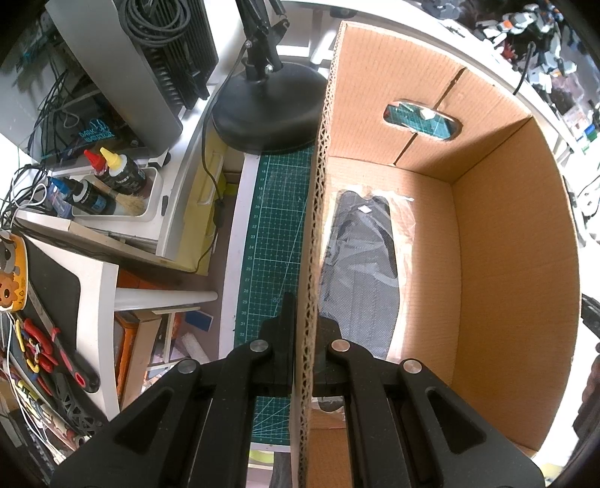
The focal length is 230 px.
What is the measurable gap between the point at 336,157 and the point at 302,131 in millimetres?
53

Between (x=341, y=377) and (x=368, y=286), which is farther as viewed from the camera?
(x=368, y=286)

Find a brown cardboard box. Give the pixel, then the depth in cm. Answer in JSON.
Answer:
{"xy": [487, 210], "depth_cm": 17.5}

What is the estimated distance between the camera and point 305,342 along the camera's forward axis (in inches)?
2.63

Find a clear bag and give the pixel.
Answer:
(356, 270)

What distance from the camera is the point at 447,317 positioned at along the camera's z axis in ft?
0.671

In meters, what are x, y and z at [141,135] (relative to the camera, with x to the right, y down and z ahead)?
(-0.226, -0.162, 0.246)

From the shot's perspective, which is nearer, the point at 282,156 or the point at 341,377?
the point at 341,377

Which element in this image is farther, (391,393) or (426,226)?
(426,226)

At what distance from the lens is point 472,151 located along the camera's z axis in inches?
6.75

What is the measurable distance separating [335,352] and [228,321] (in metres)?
0.165

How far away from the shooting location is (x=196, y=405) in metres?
0.055

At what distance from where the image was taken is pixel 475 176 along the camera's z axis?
19.1 centimetres

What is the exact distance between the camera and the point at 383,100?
14.7cm

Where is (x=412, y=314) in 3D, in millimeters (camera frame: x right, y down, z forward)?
(114, 66, 203)

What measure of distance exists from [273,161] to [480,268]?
10.20 inches

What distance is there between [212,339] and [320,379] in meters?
1.009

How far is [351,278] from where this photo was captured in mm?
208

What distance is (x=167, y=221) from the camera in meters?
0.320
